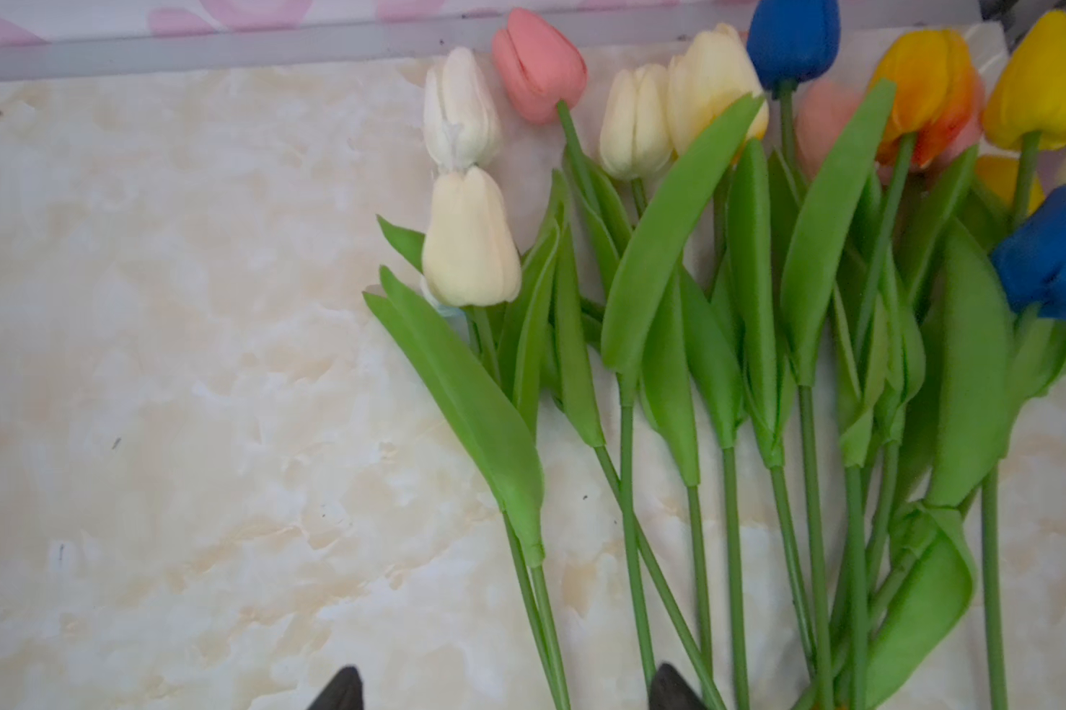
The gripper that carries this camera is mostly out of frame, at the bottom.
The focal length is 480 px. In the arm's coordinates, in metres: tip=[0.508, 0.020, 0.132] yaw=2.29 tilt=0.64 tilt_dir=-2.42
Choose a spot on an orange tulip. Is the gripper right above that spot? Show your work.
Orange tulip: at (928, 65)
Where the gripper would land: (500, 593)
Error right in the picture: about 0.153 m
Error up in the picture: about 0.177 m
Picture right, in the arm's axes = (cos(yaw), sin(yaw)) = (cos(2.29), sin(2.29)) = (-0.659, 0.752)
Picture up, in the arm's axes = (-sin(yaw), cos(yaw)) = (-0.752, -0.659)
Move = error right * picture right + error up * picture up = 0.153 * (-0.659, 0.752) + 0.177 * (-0.752, -0.659) = (-0.234, -0.002) m
Target = tip + move = (0.508, 0.020) + (-0.234, -0.002) = (0.274, 0.018) m
Length of the move = sqrt((-0.234)^2 + (-0.002)^2) = 0.234 m
Lined up (within 0.02 m)? 0.234 >= 0.02, so no
